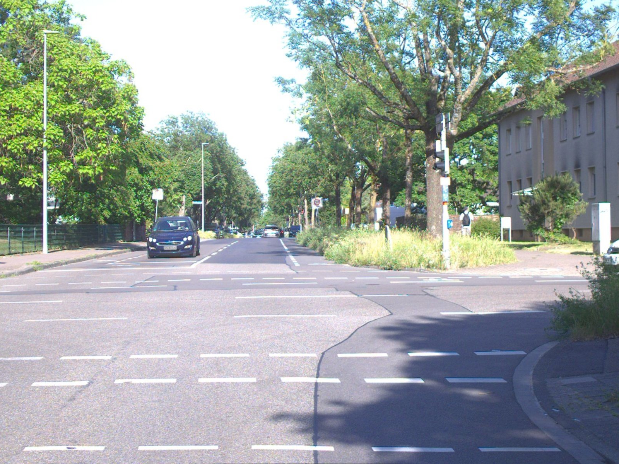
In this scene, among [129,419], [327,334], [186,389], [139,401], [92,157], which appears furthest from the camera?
[92,157]

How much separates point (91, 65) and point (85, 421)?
44757 mm

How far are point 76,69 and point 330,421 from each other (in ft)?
160

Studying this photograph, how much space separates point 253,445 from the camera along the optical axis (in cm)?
837

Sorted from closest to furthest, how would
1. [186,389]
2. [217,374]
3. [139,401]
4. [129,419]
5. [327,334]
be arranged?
1. [129,419]
2. [139,401]
3. [186,389]
4. [217,374]
5. [327,334]

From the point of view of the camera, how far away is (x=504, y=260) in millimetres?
33916

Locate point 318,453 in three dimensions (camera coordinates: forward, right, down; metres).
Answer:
(8.19, 0.06, 1.36)

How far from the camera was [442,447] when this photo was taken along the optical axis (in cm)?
848

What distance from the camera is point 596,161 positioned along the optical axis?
57866mm

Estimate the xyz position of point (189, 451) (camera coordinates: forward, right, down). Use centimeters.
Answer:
(818, -74, 135)

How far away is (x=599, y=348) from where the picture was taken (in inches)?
529

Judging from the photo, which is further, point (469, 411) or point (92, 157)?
point (92, 157)

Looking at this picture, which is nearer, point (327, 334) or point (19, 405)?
point (19, 405)

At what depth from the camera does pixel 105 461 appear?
7.93m

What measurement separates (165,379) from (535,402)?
3250 mm

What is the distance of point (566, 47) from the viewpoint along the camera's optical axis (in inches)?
1427

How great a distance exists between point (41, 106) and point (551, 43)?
73.7ft

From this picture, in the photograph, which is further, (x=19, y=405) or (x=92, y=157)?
(x=92, y=157)

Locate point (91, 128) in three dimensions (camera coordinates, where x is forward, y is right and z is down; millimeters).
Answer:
(54627, -9011, -4236)

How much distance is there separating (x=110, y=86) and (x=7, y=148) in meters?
6.07

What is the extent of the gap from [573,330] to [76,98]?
135ft

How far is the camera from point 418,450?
843 cm

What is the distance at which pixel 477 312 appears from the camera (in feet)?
62.9
